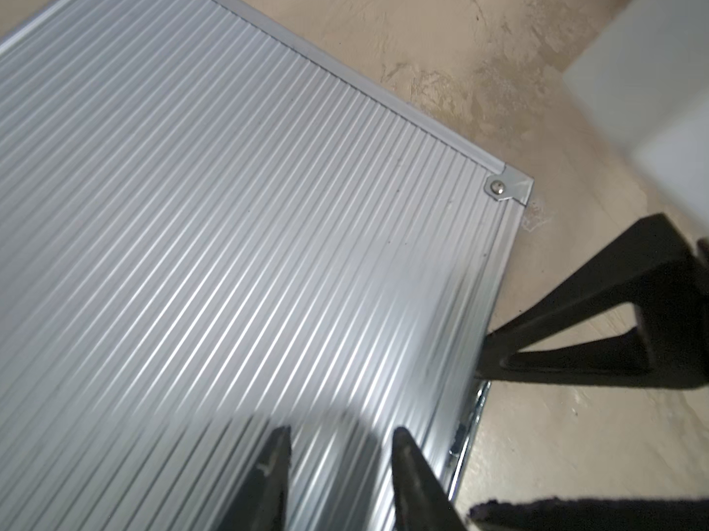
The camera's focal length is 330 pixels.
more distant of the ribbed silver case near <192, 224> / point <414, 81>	point <414, 81>
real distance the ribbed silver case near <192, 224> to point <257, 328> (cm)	4
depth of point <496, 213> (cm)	14
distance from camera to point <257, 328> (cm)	11
